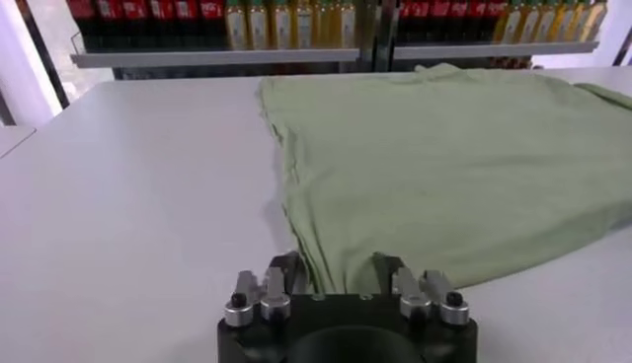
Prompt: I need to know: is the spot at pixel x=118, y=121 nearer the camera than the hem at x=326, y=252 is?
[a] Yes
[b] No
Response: [b] No

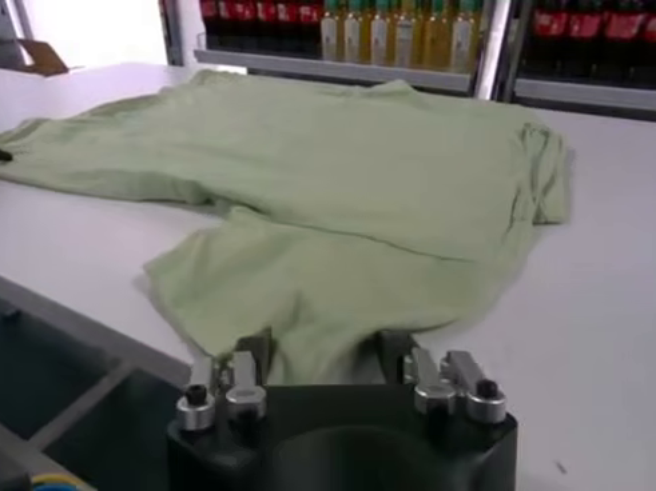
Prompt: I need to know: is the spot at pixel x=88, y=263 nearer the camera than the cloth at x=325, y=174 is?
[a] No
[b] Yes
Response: [b] Yes

